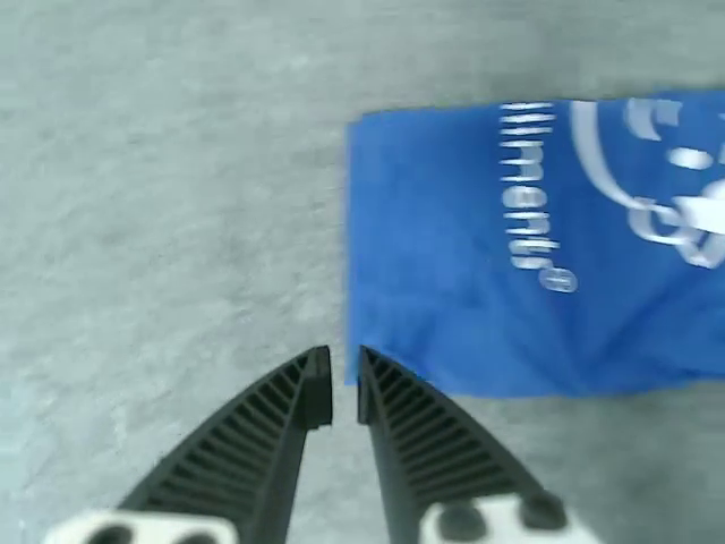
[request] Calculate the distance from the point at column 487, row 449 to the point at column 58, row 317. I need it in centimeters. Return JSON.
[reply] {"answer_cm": 29.7}
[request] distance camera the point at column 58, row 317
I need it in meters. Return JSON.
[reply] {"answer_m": 0.308}
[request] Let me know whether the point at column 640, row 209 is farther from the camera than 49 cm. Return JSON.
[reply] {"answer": false}
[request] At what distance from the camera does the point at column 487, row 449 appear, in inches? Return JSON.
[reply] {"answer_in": 3.6}
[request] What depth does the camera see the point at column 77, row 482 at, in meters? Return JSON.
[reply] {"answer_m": 0.301}
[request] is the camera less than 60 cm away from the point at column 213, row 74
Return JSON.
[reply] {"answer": true}
